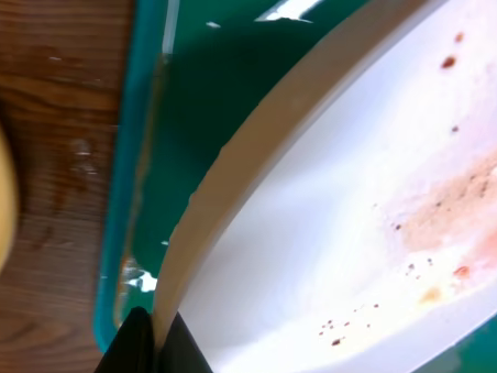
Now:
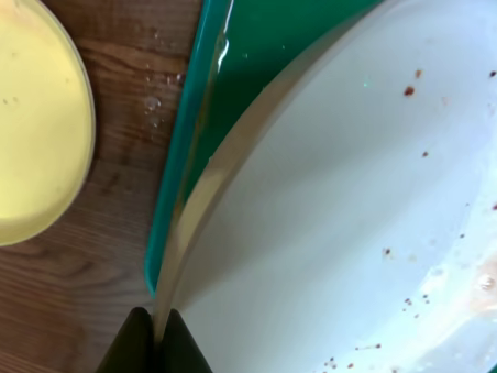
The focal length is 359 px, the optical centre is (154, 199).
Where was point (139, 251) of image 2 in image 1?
[86, 306]
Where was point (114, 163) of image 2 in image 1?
[45, 216]
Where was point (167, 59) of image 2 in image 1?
[95, 95]
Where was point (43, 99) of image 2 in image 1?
out of view
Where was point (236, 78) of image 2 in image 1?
[179, 114]
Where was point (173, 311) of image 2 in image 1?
on the gripper
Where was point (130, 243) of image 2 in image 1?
[75, 299]
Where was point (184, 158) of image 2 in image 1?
[126, 207]
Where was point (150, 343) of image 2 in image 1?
on the gripper
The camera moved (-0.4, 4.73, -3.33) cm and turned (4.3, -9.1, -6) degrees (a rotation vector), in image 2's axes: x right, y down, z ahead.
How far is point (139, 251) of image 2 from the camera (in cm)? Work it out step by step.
Same point in image 1: (86, 306)
Lens distortion: small
Without the rotation = (86, 306) rotated by (-4.3, 9.1, 6) degrees = (131, 329)
Shift in y = 329 − 251 = 78 px
Pixels from centre = 329 − 199 = 130 px
Depth = (focal length × move down − pixels from centre × move ahead) ÷ shift = (359 × 4.73 − 130 × (-3.33)) ÷ 78 = (1698.07 − (-432.9)) ÷ 78 = 2130.97 ÷ 78 = 27.3 cm
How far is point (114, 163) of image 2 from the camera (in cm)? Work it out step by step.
Same point in image 1: (45, 216)
Lens distortion: small
Without the rotation = (45, 216) rotated by (-4.3, 9.1, 6) degrees = (102, 234)
Shift in y = 234 − 163 = 71 px
Pixels from centre = 234 − 199 = 35 px
Depth = (focal length × move down − pixels from centre × move ahead) ÷ shift = (359 × 4.73 − 35 × (-3.33)) ÷ 71 = (1698.07 − (-116.55)) ÷ 71 = 1814.62 ÷ 71 = 25.6 cm
